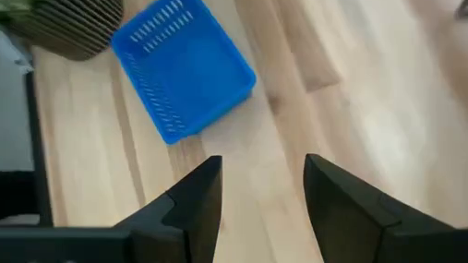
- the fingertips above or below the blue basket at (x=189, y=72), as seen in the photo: below
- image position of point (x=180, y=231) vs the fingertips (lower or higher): lower
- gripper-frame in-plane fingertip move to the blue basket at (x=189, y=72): 6.8 cm to the left, 2.7 cm down
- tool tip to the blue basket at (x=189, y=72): 29.9 cm
